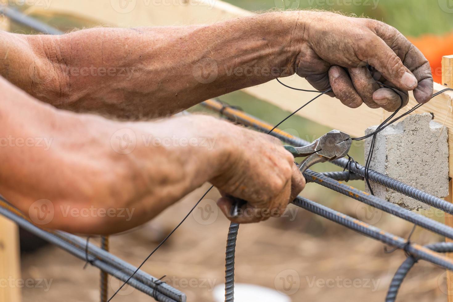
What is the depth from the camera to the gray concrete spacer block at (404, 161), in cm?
274.5
